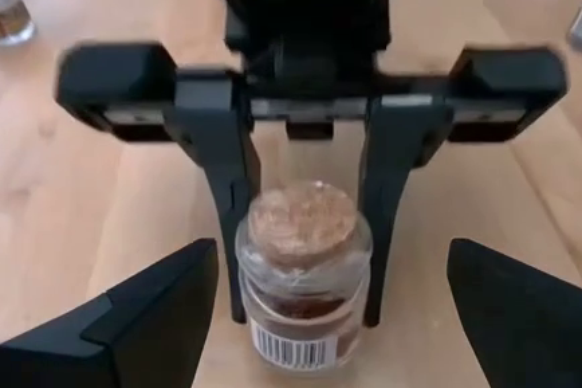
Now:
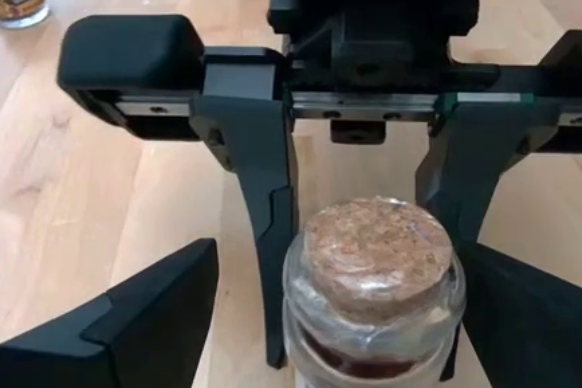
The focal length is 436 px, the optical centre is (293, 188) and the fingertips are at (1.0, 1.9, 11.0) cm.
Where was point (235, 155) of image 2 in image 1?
[202, 153]
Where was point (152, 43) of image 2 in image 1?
[132, 65]
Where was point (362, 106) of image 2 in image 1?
[307, 110]
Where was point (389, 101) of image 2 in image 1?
[329, 105]
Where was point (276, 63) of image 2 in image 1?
[233, 79]
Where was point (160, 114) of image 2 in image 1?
[140, 122]
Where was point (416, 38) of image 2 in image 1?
[340, 56]
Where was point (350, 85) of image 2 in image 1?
[293, 94]
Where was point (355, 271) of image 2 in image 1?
[283, 235]
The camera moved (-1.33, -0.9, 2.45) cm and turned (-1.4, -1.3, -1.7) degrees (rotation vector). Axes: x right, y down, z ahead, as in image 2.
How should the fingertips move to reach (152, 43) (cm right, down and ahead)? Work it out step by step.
Same point in image 1: (132, 65)
Lens distortion: small
Without the rotation = (132, 65) rotated by (1.4, 1.3, 1.7) degrees = (146, 50)
Parallax in y = 50 - 43 = 7 px, too small to triangulate
Estimated depth ≈ 12.4 cm
Right of the camera = (x - centre x) · depth / focal length = (152 - 293) · 12.4 / 436 = -4.0 cm
Down from the camera = (y - centre y) · depth / focal length = (43 - 188) · 12.4 / 436 = -4.1 cm
From the fingertips = (right, down, depth) - fingertips = (-4.0, -4.1, 12.4) - (1.0, 1.9, 11.0) = (-5.0, -6.0, 1.4) cm
Between the fingers? no
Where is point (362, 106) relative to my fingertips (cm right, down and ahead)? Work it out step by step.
Same point in image 1: (307, 110)
Lens distortion: small
Without the rotation = (307, 110) rotated by (1.4, 1.3, 1.7) degrees = (319, 99)
Parallax in x = 319 - 362 = -43 px
Pixels from centre = 319 - 293 = 26 px
Depth = (focal length · move right - pixels from centre · move ahead) / parallax = (436 · (-1.33) - 26 · 2.45) / (-43) = (-579.88 - 63.7) / (-43) = -643.58 / (-43) = 15.0 cm
Right of the camera = (x - centre x) · depth / focal length = (362 - 293) · 15.0 / 436 = 2.4 cm
Down from the camera = (y - centre y) · depth / focal length = (106 - 188) · 15.0 / 436 = -2.8 cm
From the fingertips = (right, down, depth) - fingertips = (2.4, -2.8, 15.0) - (1.0, 1.9, 11.0) = (1.4, -4.7, 4.0) cm
Between the fingers? no
